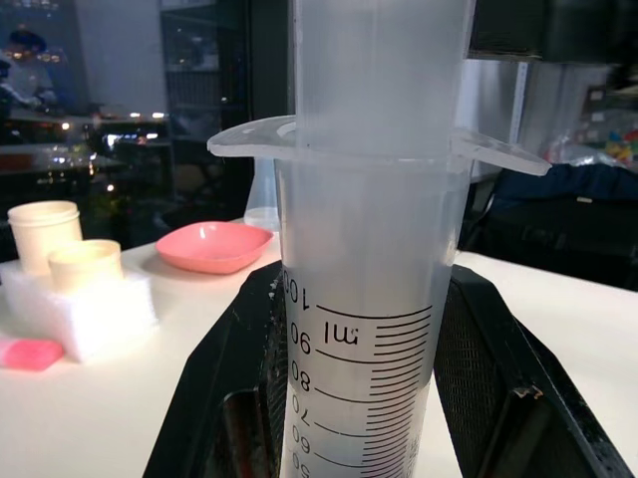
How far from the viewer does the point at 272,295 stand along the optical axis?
0.078 m

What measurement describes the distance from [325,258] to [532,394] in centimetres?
3.8

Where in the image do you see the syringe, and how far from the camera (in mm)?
(370, 299), 69 mm

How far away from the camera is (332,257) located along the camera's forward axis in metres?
0.068

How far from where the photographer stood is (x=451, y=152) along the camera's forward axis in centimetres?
6.8

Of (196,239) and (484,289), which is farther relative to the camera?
(196,239)

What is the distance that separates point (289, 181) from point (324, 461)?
0.203 feet

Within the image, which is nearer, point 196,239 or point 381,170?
point 381,170

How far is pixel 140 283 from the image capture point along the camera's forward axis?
0.386 metres

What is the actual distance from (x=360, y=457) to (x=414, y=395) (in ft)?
0.059

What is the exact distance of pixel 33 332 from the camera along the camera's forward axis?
1.244ft

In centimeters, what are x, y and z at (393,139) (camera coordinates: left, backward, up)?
(-1.2, -6.3, 1.7)

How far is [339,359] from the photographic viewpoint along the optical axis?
0.245 ft

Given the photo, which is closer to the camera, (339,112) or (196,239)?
(339,112)

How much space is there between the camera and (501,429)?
6.2 centimetres

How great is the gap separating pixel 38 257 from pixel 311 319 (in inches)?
15.74

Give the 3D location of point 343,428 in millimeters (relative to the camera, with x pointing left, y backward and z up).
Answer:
(-5, -81, -38)

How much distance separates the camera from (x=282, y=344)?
8.0 centimetres
